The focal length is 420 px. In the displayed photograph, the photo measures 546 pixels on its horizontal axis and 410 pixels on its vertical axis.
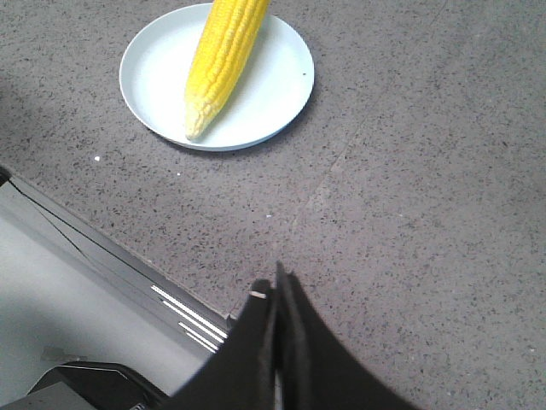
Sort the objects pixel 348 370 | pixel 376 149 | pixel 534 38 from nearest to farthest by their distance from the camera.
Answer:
pixel 348 370, pixel 376 149, pixel 534 38

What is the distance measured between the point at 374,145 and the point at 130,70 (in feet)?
0.795

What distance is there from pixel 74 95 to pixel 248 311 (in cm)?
38.0

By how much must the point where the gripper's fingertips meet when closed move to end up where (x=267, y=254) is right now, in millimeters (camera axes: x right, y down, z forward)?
(-5, 15, 220)

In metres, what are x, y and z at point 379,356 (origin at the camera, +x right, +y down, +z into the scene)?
(0.078, 0.116, 0.303)

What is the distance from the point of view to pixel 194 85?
1.207ft

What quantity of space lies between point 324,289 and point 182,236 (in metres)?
0.120

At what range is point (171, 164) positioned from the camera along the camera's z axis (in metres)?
0.372

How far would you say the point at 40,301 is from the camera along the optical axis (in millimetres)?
1217

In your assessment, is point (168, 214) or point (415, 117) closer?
point (168, 214)

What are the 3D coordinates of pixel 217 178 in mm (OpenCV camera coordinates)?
(-46, -15, 368)

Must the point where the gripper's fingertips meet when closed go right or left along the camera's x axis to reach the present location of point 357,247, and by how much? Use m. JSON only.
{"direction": "right", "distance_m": 0.068}

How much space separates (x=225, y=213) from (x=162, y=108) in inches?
4.92

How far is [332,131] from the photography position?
15.66 inches

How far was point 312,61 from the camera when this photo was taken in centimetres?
44.0

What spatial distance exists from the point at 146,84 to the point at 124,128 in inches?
2.07

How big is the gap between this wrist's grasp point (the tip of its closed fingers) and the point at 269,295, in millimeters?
18

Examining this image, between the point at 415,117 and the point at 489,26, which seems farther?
the point at 489,26

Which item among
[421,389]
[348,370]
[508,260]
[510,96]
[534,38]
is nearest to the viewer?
[348,370]

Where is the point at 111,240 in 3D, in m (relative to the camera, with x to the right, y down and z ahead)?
(-0.128, 0.036, 0.339)

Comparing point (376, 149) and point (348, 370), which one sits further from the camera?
point (376, 149)

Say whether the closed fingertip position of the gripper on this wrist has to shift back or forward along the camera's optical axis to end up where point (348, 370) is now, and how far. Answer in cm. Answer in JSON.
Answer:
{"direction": "back", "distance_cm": 4.5}

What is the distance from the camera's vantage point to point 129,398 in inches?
39.42

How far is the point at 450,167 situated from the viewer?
383mm

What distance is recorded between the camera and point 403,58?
448mm

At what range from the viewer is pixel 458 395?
0.293 metres

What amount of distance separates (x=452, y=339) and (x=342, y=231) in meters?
0.113
